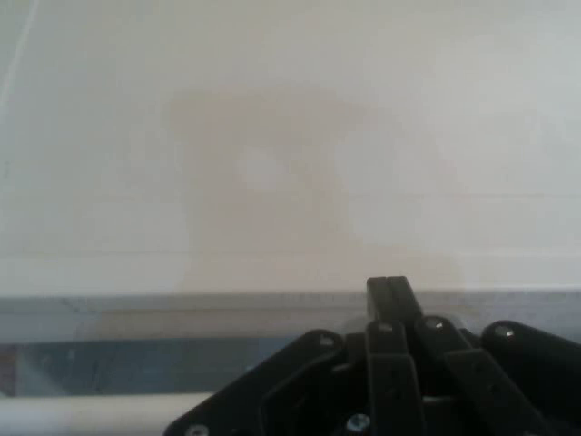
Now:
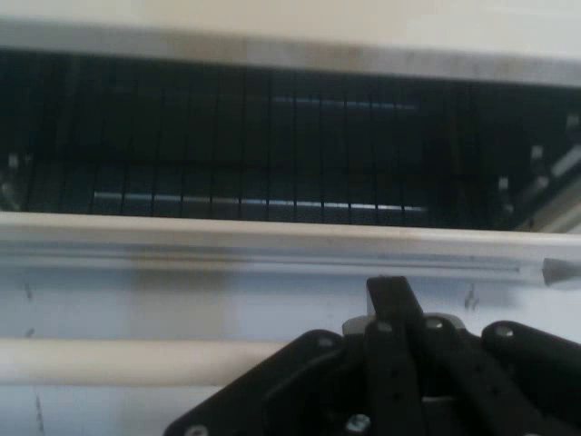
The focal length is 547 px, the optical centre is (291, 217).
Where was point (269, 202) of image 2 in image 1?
hidden
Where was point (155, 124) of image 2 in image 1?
hidden
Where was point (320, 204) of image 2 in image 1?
hidden
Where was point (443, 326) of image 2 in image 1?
on the gripper
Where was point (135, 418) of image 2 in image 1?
out of view
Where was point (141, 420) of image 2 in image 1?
out of view
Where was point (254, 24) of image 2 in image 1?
[288, 282]
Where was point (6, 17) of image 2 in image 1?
[104, 295]
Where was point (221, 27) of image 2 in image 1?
[263, 288]
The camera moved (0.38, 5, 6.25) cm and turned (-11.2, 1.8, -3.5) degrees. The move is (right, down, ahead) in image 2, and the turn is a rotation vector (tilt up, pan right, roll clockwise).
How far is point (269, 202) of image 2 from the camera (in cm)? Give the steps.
In image 1: hidden, so can't triangulate
Depth by eye ≈ 49.0 cm
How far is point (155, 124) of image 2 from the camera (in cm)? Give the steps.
In image 1: hidden, so can't triangulate
Depth by eye ≈ 49.9 cm
